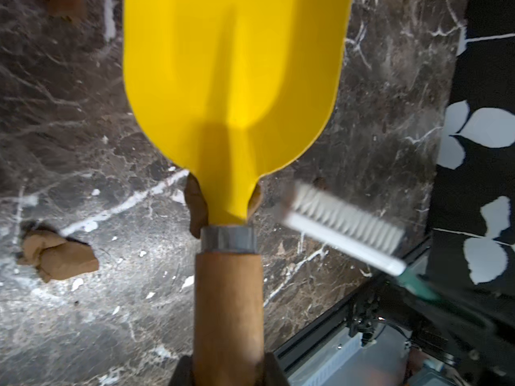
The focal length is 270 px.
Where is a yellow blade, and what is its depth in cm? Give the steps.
Position in the image: (235, 46)
Opposite edges: (129, 100), (334, 100)
Apparent span = 334 − 129 = 205 px
Actual span ≈ 6.4 cm
Distance from the camera = focal length × actual span / apparent span = 270 × 6.4 / 205 = 8.4 cm
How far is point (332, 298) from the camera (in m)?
0.411
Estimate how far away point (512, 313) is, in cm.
17.0
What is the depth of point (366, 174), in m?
0.398
